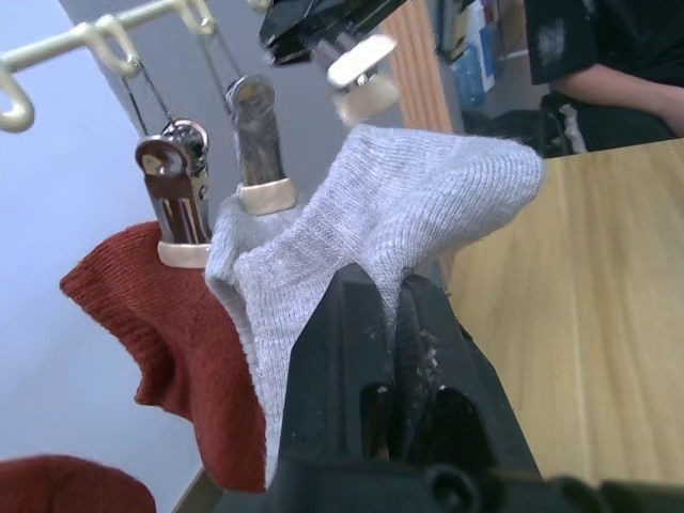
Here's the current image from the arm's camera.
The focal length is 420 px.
The spot at pixel 612,208: less than 210 mm from camera? (Y/N) N.
The spot at pixel 294,238: less than 57 mm from camera? (Y/N) N.
The spot at pixel 292,282: less than 70 mm from camera? (Y/N) N.
The spot at pixel 168,185: less than 370 mm from camera? (Y/N) Y.
The spot at pixel 574,310: less than 700 mm from camera? (Y/N) Y.
The spot at pixel 586,98: less than 500 mm from camera? (Y/N) N.
What's the range from the camera to the spot at pixel 543,40? 854 mm.
